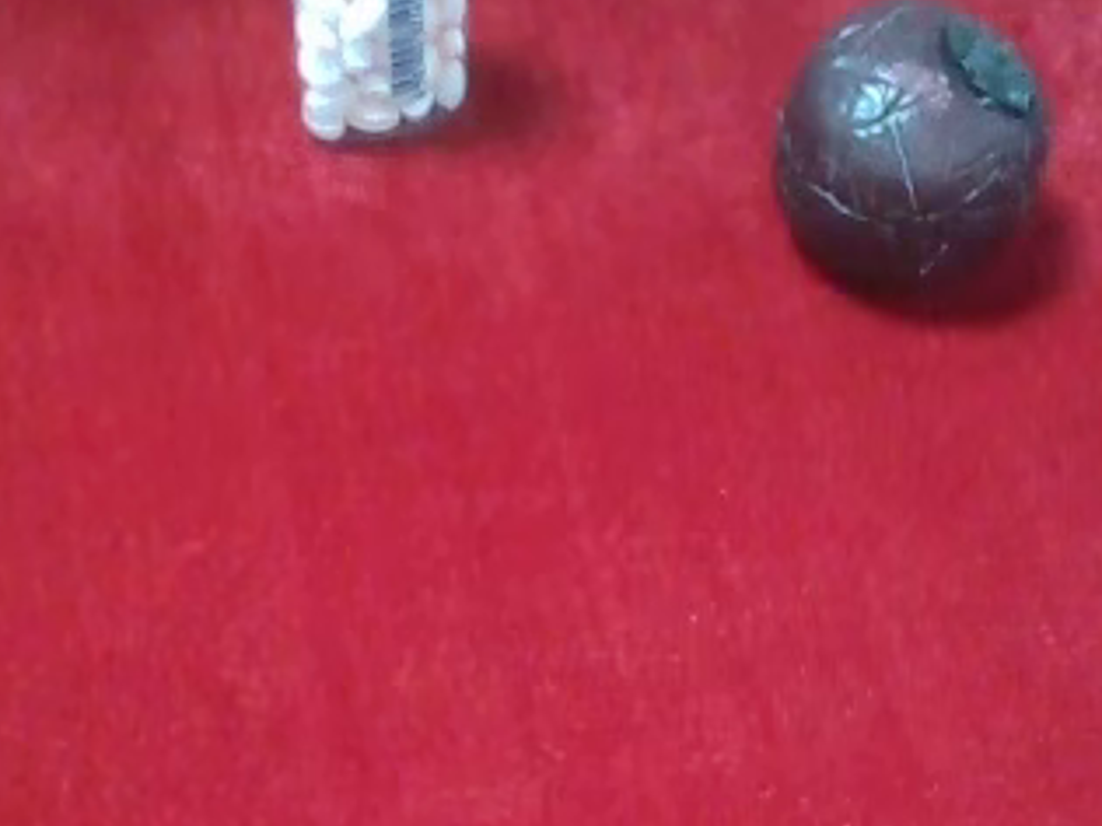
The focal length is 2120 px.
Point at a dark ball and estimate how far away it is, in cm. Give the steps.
Position in the image: (911, 141)
Endpoints: (804, 251), (1009, 46)
Apparent span = sqrt((1009 - 804)**2 + (251 - 46)**2) = 290 px
Actual span ~ 6.0 cm
Distance from the camera = focal length * actual span / apparent span = 2120 * 6.0 / 290 = 43.9 cm
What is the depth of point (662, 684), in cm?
42.7
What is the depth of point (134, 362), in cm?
46.3
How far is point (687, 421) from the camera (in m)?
0.462
